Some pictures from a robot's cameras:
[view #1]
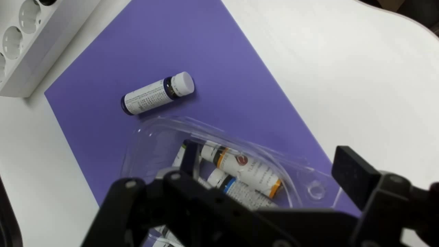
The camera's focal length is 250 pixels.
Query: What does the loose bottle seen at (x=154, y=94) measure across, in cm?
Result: Around 2.5 centimeters.
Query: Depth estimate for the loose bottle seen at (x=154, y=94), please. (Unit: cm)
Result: Around 25.6 centimeters.
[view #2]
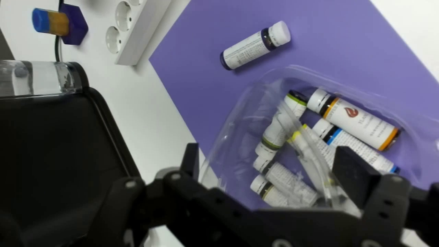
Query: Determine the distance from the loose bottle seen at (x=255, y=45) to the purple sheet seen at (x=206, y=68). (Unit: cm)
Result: Around 9.1 centimeters.
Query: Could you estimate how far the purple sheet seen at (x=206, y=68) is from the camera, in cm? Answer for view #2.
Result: Around 34.0 centimeters.
